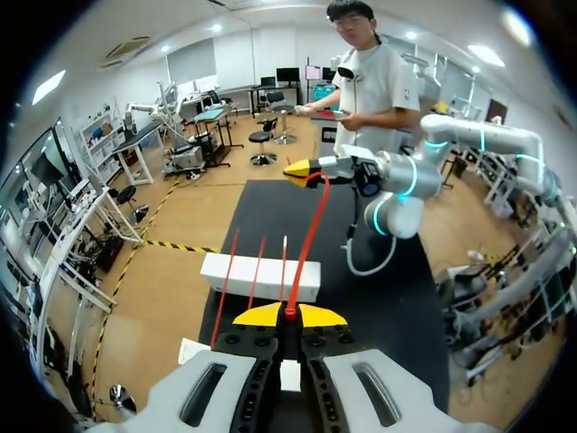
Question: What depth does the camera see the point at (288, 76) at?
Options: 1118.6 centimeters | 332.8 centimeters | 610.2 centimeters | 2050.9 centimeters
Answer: 332.8 centimeters

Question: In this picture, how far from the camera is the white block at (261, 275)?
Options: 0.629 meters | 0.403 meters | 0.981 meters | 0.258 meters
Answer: 0.403 meters

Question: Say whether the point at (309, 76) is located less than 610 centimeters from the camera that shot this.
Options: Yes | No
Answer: Yes

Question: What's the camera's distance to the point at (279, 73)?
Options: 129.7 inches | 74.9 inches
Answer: 129.7 inches

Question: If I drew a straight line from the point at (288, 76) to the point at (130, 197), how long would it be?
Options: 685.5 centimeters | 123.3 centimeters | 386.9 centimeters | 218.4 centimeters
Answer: 386.9 centimeters

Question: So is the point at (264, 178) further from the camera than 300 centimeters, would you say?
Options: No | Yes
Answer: No

